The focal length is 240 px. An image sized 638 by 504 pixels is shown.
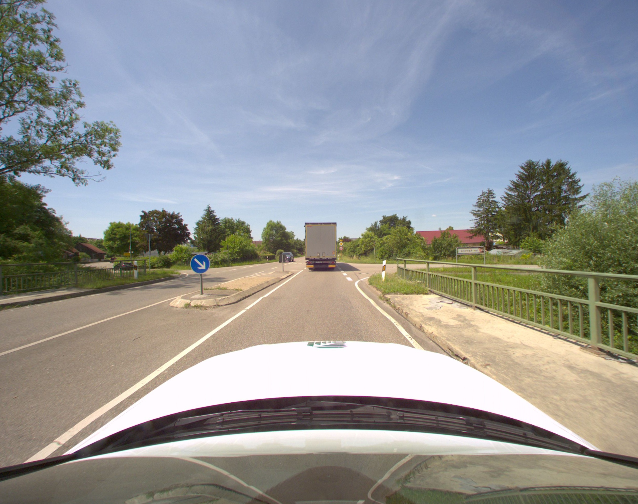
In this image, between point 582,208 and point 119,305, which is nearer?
point 119,305

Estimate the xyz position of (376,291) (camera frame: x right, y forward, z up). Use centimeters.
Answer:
(186, 839, -141)

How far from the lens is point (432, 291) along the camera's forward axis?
271 inches

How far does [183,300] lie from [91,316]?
1924 mm

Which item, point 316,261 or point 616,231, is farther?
point 316,261

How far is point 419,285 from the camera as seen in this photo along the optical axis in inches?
302

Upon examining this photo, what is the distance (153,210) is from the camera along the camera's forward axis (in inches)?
2236

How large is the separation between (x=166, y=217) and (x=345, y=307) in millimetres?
61180

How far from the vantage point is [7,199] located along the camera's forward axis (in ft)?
50.1

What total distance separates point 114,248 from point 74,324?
88647 millimetres

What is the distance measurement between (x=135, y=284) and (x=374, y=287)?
1122 centimetres

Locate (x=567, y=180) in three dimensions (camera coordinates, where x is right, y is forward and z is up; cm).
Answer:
(5634, 5512, 1599)

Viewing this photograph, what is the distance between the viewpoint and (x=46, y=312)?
6292 mm

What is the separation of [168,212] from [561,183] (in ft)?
300

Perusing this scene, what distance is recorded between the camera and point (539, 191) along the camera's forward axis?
55.5 metres

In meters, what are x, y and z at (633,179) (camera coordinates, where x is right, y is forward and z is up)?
(9.48, 7.30, 2.14)

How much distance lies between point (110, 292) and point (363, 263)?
25965 mm

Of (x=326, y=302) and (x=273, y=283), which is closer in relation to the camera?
(x=326, y=302)

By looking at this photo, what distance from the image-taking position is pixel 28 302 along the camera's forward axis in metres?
7.23

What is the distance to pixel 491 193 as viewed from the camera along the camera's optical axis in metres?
78.2

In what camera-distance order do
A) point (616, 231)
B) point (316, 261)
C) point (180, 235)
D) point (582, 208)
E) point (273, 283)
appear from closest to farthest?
point (616, 231) → point (582, 208) → point (273, 283) → point (316, 261) → point (180, 235)

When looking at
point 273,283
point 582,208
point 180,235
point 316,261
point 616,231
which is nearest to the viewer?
point 616,231

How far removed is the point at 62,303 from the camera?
7.35 metres
